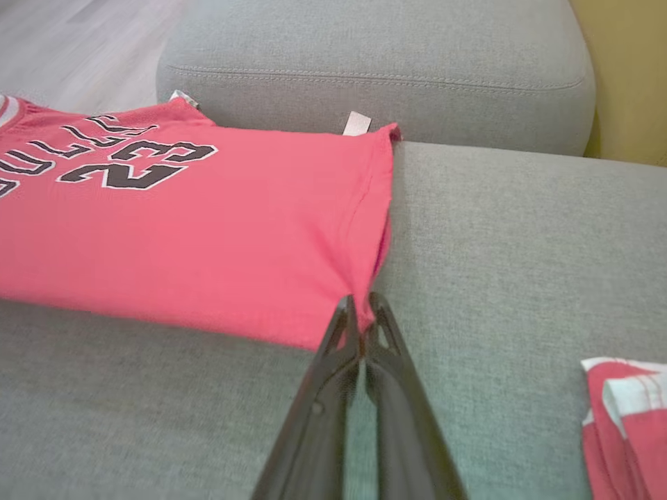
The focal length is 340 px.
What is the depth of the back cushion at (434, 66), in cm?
40.4
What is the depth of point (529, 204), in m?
0.222
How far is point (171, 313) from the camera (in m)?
0.144
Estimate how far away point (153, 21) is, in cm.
117.5
